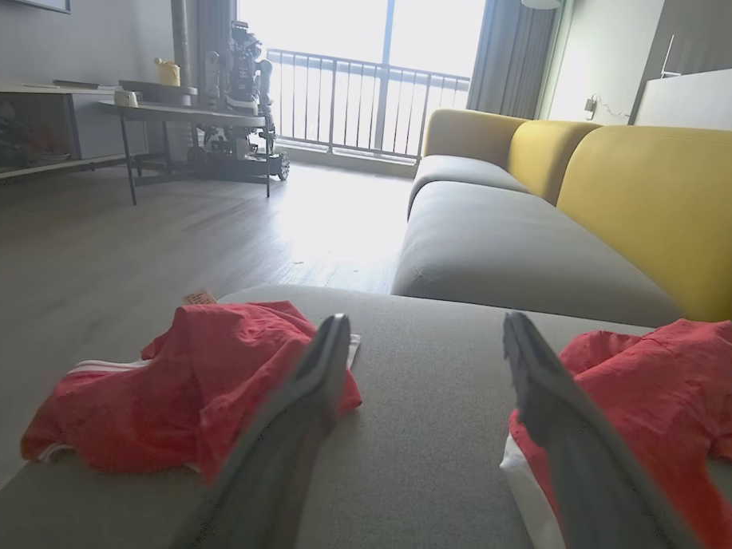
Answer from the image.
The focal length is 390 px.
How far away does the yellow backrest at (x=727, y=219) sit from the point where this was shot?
The yellow backrest at (x=727, y=219) sits about 0.61 m away.
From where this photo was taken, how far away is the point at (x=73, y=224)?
The camera is 1.76 m from the point at (x=73, y=224).
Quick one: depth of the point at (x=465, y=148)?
Looks like 2.53 m.
